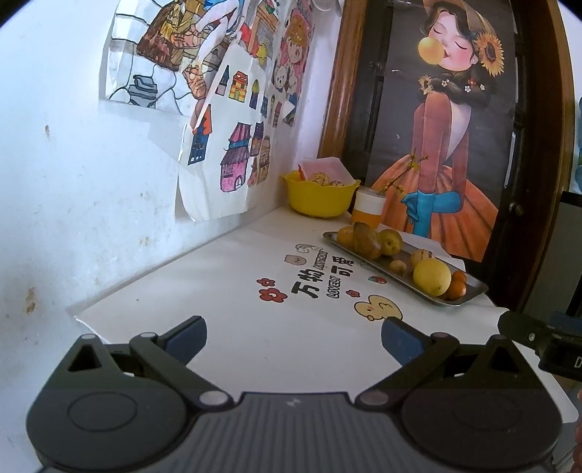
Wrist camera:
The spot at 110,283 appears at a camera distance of 22.0 centimetres.
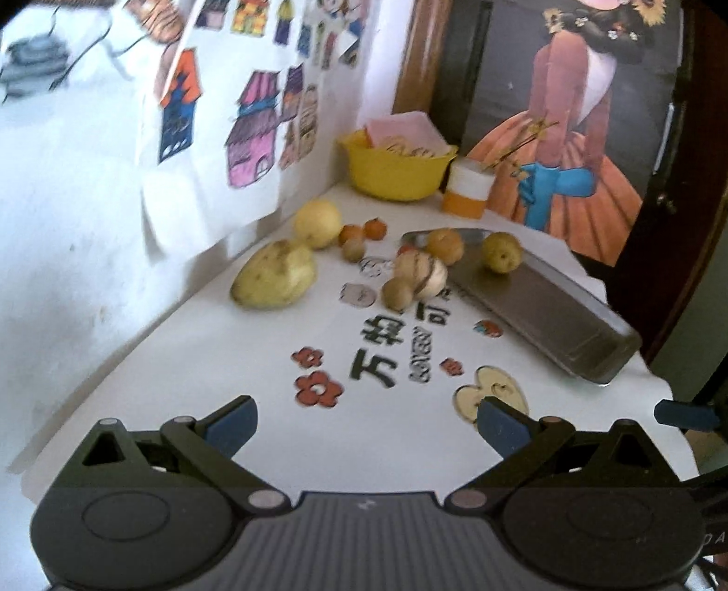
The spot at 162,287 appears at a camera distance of 23.1 centimetres.
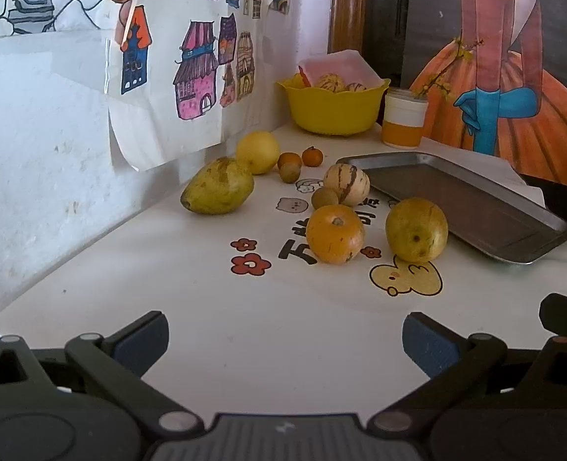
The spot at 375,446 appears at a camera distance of 5.2 centimetres.
